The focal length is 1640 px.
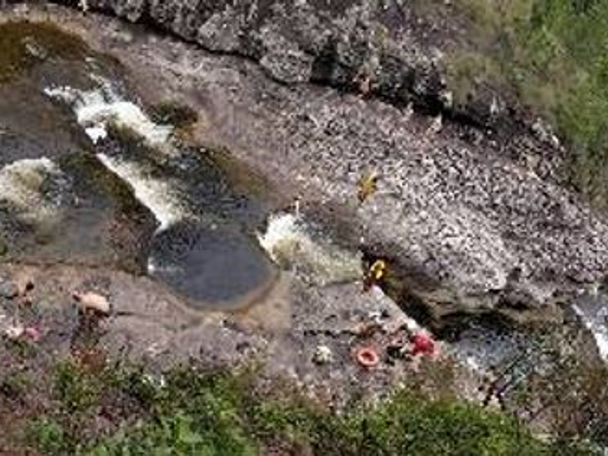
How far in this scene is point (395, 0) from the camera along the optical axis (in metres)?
36.0

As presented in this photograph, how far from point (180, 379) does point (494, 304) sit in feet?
37.1

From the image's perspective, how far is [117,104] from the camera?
32290mm

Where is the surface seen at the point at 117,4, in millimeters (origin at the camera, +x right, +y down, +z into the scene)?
(-4042, -4850, 35302)

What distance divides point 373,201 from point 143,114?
486cm

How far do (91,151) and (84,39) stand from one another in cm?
528

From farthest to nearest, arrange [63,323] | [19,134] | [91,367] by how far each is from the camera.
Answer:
[19,134], [63,323], [91,367]

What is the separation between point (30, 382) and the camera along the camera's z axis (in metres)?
18.4

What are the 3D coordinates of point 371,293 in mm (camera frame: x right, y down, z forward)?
(1136, 1126, 28277)

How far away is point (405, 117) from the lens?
115ft

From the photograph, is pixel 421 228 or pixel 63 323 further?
pixel 421 228

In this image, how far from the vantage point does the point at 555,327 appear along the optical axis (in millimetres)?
30108

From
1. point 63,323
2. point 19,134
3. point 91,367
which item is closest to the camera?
point 91,367

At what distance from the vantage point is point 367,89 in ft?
115

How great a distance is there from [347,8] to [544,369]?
11556 mm

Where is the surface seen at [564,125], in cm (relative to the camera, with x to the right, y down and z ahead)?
(571, -228, 3699)

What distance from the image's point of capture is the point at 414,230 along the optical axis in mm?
30996

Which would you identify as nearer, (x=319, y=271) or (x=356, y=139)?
(x=319, y=271)

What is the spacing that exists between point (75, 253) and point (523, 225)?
34.2ft

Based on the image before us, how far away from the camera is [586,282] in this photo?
3247 centimetres

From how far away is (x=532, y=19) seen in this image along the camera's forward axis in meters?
38.5

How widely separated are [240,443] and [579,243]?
17.3 meters
